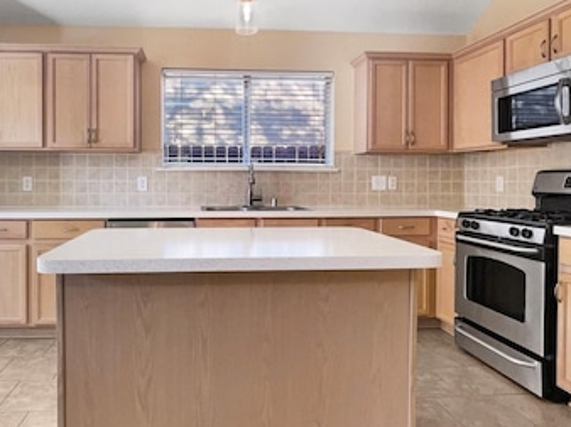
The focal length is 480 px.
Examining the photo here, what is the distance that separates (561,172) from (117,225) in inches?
118

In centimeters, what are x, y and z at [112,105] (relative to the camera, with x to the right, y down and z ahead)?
(-138, -86, 364)

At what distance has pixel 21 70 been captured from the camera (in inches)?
136

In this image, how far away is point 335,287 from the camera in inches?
66.8

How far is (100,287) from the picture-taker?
5.03ft

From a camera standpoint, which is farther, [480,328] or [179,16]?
[179,16]

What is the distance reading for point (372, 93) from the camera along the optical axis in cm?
403

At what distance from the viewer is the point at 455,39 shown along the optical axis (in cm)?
445

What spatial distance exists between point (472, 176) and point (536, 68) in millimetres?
1489

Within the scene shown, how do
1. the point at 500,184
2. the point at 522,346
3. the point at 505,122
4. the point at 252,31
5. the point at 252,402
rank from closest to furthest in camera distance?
the point at 252,402 → the point at 252,31 → the point at 522,346 → the point at 505,122 → the point at 500,184

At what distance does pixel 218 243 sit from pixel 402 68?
114 inches

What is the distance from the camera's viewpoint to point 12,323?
3314 millimetres

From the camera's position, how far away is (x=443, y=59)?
4.10 m

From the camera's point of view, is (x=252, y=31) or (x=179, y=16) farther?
(x=179, y=16)

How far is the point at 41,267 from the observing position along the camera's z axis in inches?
54.6

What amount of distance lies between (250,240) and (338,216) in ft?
6.25

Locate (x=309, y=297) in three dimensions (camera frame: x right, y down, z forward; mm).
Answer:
(71, 284, 1684)

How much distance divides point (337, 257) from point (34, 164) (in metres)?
3.27

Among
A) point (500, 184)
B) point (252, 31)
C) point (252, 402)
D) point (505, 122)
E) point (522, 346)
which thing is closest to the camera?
point (252, 402)

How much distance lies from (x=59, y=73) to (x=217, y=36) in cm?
135

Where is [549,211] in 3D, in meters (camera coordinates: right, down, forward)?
(1.65, -0.02, 3.33)

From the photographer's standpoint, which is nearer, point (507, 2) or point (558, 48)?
point (558, 48)

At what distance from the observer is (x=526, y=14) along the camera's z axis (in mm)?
3774
